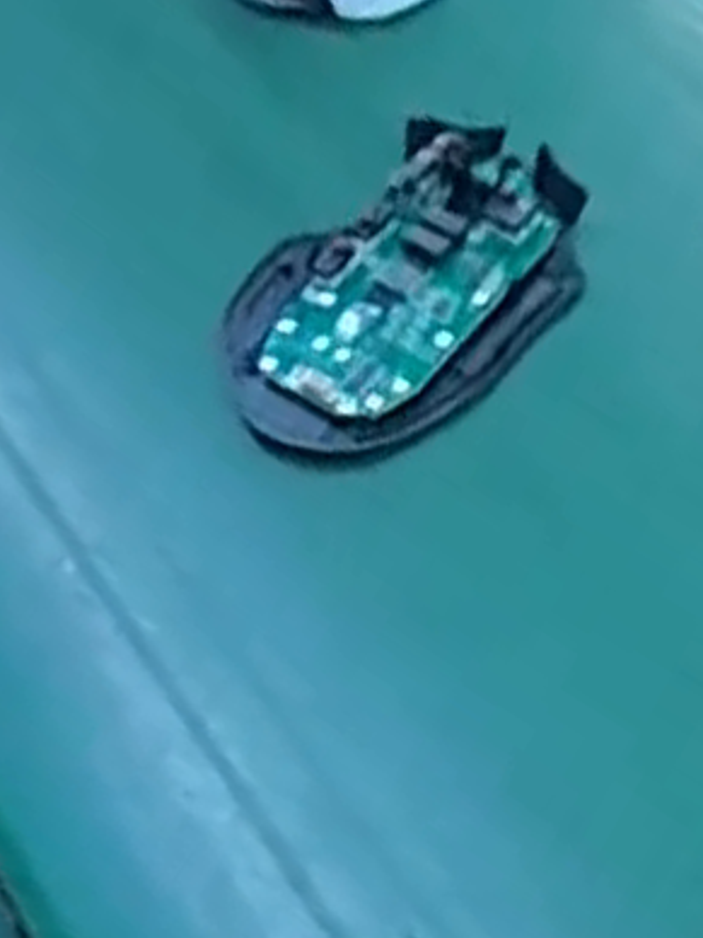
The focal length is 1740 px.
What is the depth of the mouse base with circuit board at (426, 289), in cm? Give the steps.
Endpoints: (253, 437), (555, 160)
Actual span: about 11.1 cm
Span in the image = sqrt((555 - 253)^2 + (437 - 160)^2) = 410 px
Distance from the camera = focal length * actual span / span in the image = 1740 * 11.1 / 410 = 47.1 cm
